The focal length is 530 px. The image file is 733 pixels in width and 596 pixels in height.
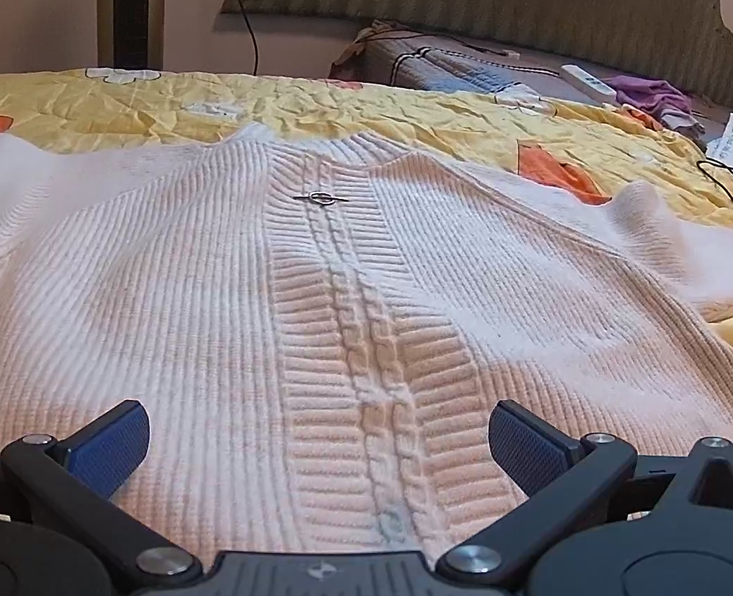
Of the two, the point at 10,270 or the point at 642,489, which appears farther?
the point at 10,270

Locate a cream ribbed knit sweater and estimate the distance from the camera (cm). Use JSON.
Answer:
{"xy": [200, 304], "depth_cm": 24.4}

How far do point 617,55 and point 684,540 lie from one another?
1831 mm

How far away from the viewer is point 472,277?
0.31 metres

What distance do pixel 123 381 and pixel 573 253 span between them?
0.963 ft

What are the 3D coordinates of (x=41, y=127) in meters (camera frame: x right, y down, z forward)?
(-0.304, -0.161, 0.410)

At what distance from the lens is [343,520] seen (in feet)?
0.54

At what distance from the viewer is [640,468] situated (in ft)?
0.30

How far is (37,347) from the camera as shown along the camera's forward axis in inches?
7.43

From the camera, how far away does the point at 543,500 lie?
77 mm

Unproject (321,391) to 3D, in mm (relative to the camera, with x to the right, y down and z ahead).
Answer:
(-18, 39, 215)

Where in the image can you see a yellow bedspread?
(158,106)

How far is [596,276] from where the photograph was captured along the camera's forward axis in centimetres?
33.0

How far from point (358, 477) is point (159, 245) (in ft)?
0.55

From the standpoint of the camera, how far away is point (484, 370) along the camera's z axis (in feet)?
0.74

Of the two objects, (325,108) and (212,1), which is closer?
(325,108)

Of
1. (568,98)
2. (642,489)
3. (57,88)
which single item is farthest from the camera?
(568,98)

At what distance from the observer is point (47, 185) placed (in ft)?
1.02

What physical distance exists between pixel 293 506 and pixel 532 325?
174mm
